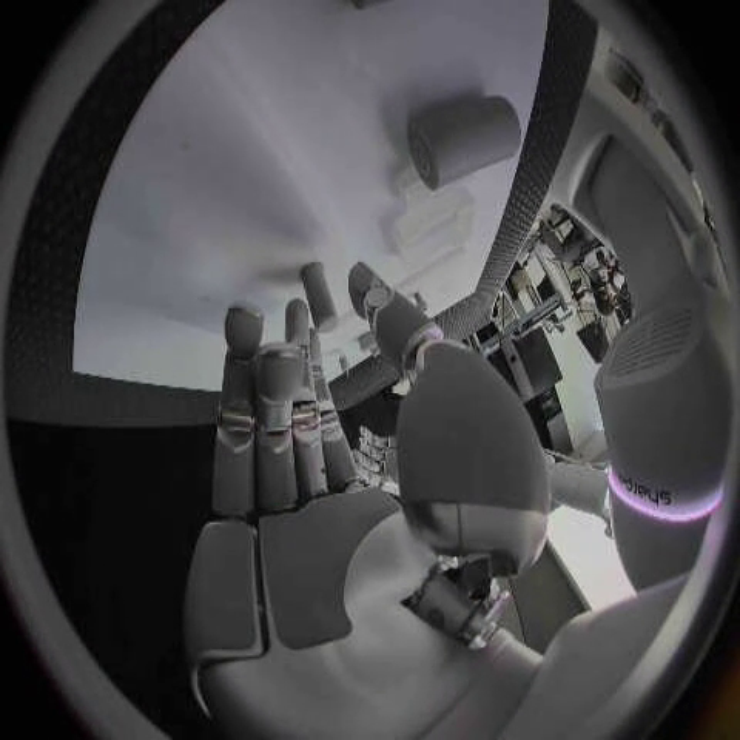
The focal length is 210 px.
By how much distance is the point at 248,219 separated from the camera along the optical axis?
94 millimetres

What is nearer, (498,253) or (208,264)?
(208,264)

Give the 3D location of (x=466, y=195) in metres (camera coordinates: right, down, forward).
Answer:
(0.084, -0.115, 0.136)

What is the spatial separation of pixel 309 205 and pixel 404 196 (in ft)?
0.207

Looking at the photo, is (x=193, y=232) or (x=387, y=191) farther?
(x=387, y=191)

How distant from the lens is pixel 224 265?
0.353 feet

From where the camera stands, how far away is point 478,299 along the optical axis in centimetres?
40.6

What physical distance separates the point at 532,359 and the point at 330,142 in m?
1.427

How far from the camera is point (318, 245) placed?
134 mm

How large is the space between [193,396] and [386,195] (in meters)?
0.295

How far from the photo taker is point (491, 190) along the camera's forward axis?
14.0 cm

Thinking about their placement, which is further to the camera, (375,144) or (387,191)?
(387,191)

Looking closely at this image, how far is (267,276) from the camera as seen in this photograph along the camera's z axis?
13.5 centimetres

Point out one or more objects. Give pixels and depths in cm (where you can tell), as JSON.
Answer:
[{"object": "board", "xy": [232, 185], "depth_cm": 7.4}, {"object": "grey cylinder", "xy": [463, 139]}]

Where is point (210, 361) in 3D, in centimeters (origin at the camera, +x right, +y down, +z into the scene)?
(-15.7, -0.6, 17.5)

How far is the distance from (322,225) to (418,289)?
0.149m

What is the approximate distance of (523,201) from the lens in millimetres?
168

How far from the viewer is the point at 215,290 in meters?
0.118
